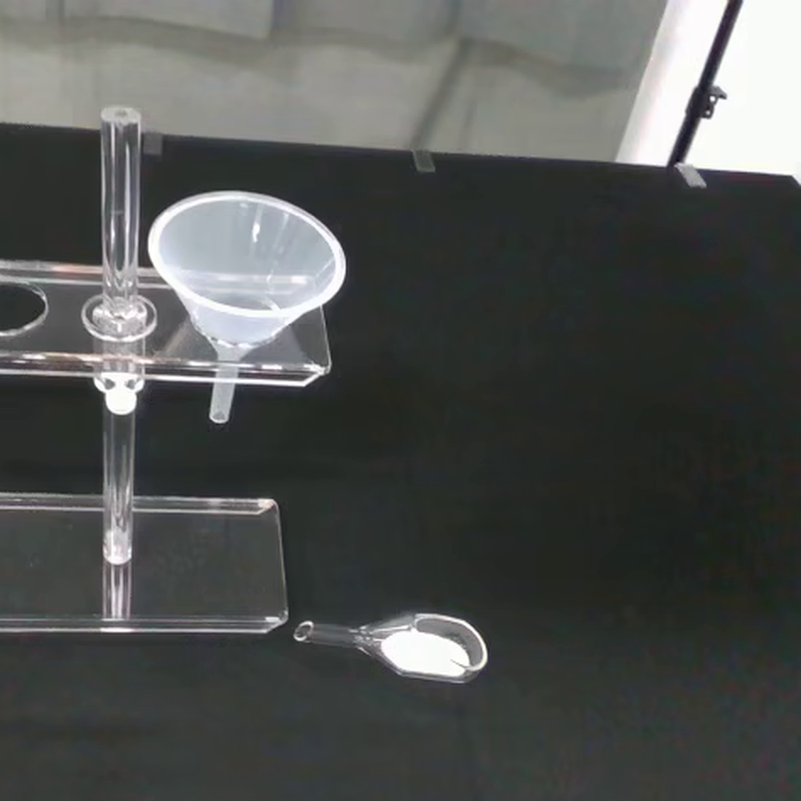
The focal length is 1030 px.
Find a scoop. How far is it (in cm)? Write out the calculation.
Pixel: (405, 641)
Endpoints: (296, 630), (488, 654)
Size in pixels = √((488 − 296)² + (654 − 630)²) = 193 px
Real size ≈ 10.9 cm
Depth = focal length × real size / size in pixels = 1030 × 10.9 / 193 = 58.2 cm
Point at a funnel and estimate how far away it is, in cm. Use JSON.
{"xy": [247, 272], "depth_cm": 50.1}
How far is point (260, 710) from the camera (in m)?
0.550
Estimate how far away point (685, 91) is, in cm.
146.6
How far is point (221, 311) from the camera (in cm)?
44.5
